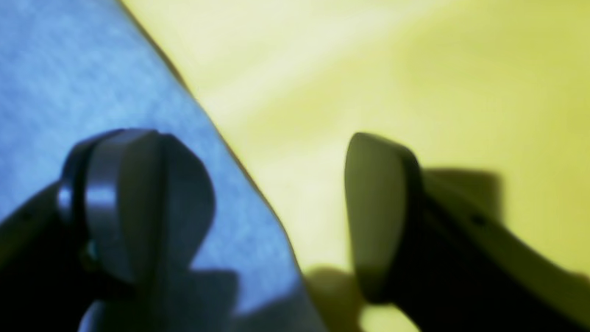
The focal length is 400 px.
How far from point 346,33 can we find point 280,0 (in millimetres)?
26

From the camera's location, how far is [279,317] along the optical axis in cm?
12.0

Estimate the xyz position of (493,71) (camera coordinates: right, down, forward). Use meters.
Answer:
(0.063, -0.030, 0.138)

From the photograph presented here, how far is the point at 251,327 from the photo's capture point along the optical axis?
119mm

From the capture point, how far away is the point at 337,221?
0.134 m

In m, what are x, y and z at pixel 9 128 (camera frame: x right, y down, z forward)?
(-0.100, -0.013, 0.130)

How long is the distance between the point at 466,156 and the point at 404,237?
6.1 cm

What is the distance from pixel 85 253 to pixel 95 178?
1.7 cm

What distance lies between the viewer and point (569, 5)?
0.139 metres

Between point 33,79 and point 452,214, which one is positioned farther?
point 33,79

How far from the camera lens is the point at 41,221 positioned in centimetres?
7.1

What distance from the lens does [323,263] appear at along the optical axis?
132 mm

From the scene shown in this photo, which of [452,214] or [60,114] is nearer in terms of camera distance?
[452,214]

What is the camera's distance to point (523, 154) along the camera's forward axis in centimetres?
13.4

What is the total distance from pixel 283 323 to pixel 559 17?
129 millimetres

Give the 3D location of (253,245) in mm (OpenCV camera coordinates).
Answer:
(-13, 25, 124)

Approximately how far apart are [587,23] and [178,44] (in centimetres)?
13.2

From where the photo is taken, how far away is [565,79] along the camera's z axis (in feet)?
0.450

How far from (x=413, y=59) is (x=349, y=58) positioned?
0.020 meters

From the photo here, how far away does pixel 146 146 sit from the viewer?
9.3 cm

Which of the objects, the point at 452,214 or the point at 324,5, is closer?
the point at 452,214
